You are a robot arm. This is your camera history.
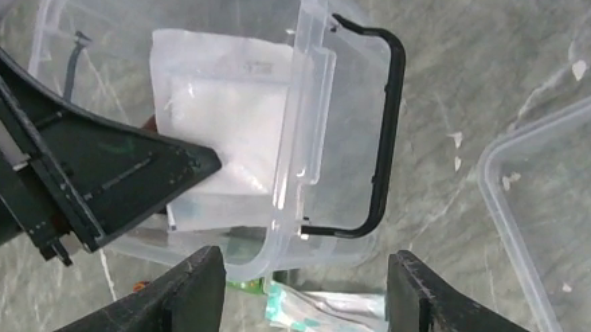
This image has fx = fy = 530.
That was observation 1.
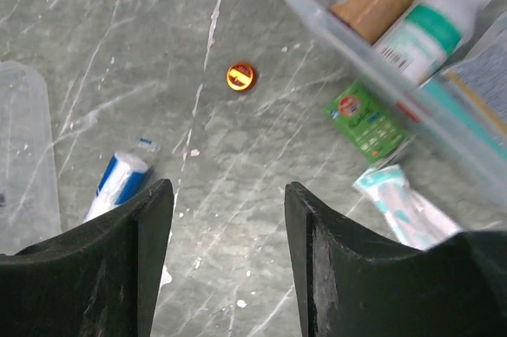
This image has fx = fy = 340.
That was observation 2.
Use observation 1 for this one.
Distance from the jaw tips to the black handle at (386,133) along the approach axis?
4.5 in.
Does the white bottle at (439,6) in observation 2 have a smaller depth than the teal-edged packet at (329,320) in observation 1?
Yes.
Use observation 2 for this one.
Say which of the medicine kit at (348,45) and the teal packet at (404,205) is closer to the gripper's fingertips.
The medicine kit.
